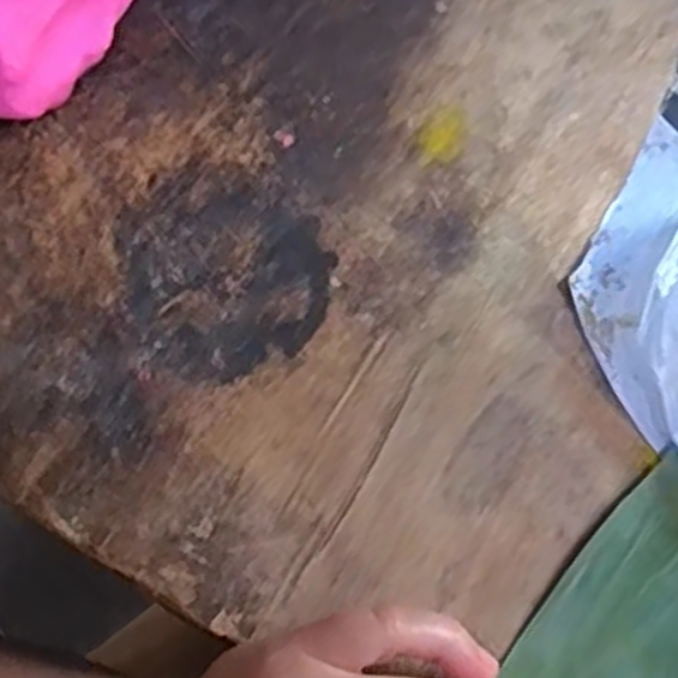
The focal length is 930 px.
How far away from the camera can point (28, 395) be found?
0.280 metres

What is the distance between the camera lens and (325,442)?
0.281 meters

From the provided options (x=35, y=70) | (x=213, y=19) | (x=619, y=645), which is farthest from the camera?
(x=213, y=19)

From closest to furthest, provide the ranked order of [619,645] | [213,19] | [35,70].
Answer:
1. [619,645]
2. [35,70]
3. [213,19]

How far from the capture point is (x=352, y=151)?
1.044 ft

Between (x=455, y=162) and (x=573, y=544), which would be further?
(x=455, y=162)

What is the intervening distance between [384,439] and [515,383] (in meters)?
0.045

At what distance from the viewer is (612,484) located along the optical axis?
0.283m

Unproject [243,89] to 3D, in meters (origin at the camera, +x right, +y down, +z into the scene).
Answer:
(-0.033, -0.083, 0.324)

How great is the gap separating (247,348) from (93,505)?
6.7 centimetres

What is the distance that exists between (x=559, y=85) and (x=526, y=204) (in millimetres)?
47

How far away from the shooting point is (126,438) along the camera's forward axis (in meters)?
0.276

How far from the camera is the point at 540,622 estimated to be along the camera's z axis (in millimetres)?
265

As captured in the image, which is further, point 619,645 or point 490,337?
point 490,337

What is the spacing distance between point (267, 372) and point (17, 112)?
11.3 centimetres

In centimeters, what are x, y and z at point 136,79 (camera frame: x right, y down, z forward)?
(-6.8, -8.6, 32.2)

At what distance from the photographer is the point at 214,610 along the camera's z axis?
26.1cm

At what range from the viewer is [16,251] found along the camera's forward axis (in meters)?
0.298

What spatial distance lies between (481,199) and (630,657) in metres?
0.151

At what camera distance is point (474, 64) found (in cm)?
33.4

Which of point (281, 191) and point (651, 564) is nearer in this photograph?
point (651, 564)

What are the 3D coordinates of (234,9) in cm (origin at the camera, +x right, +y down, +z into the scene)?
(-3.6, -11.2, 33.5)

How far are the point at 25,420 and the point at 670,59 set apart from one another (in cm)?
24.6
